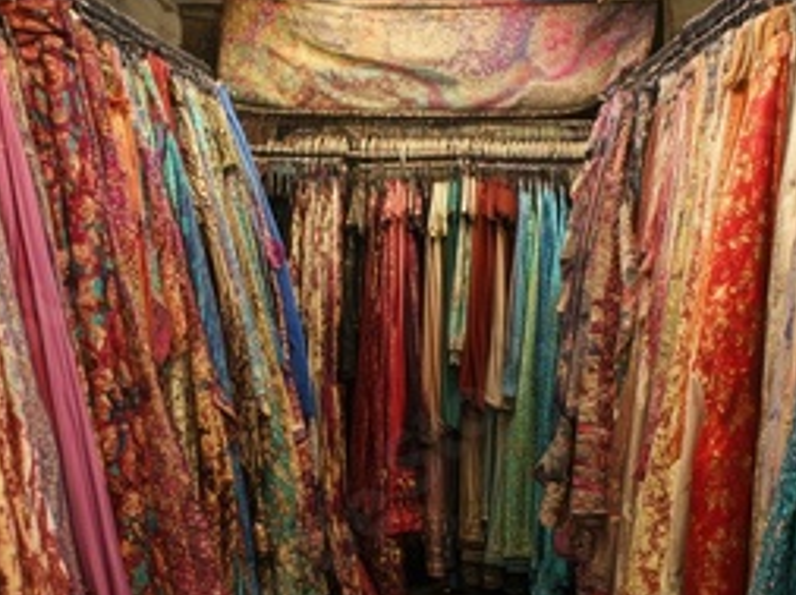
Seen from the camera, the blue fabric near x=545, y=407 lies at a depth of 4.52m.
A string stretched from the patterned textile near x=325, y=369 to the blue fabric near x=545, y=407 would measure 0.79m.
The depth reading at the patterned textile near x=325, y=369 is 4.63m.
